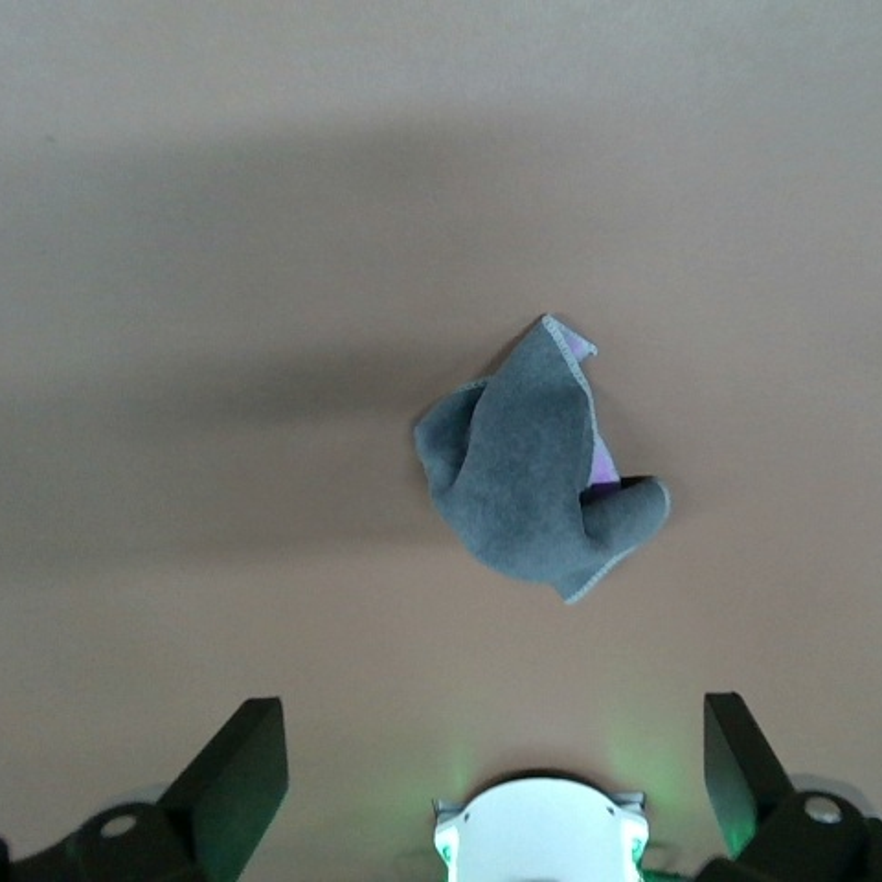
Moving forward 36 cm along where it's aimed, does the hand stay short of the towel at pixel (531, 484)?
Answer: No.
